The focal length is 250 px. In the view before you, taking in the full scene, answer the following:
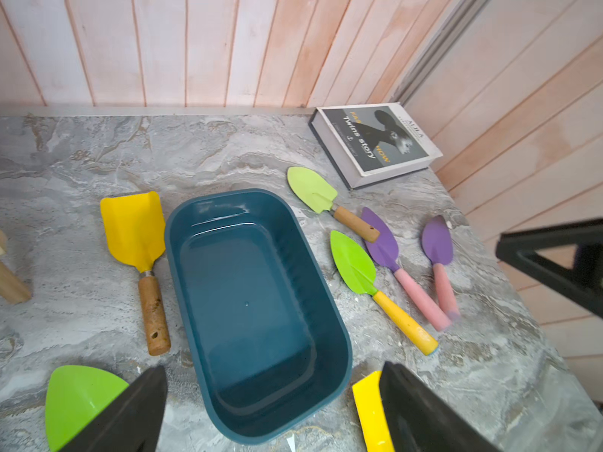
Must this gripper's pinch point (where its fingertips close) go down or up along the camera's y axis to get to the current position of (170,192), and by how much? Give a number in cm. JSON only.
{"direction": "up", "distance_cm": 9.8}

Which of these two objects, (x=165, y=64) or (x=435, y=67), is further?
(x=435, y=67)

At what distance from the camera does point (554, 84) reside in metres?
0.520

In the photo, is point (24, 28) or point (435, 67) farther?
point (435, 67)

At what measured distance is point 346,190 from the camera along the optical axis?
0.504 meters

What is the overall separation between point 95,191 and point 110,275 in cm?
11.4

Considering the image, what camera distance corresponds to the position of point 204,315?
29.2 cm

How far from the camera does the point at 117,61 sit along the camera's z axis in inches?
13.45

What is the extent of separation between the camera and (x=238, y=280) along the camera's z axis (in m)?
0.329

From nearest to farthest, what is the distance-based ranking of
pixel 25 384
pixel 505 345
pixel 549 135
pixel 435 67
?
pixel 25 384
pixel 505 345
pixel 549 135
pixel 435 67

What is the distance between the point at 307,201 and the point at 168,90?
11.78 inches

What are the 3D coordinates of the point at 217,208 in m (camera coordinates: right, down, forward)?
(-0.113, -0.022, 0.326)

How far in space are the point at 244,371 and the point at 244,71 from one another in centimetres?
46.7

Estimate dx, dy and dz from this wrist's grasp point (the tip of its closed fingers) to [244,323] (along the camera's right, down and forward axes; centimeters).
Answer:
(-6.2, 6.2, 21.5)

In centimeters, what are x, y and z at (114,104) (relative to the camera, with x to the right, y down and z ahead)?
(-30.3, -18.4, 38.1)

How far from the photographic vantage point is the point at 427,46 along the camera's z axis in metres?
0.648

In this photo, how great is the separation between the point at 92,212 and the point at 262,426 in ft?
1.006

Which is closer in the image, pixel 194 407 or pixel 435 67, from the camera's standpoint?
pixel 194 407

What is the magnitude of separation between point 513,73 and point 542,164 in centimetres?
17.8

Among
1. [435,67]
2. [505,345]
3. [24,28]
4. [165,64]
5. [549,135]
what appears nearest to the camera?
[24,28]

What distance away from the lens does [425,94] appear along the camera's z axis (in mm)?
692

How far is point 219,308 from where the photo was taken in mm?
304

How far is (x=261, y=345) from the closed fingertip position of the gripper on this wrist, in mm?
231

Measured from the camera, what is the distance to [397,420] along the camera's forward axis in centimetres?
8.5

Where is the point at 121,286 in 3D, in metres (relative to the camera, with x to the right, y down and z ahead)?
(-0.209, 0.065, 0.271)

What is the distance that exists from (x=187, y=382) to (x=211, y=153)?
1.025 ft

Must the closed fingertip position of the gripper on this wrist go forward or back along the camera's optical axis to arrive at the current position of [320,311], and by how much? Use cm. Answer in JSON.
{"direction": "forward", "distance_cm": 22.2}
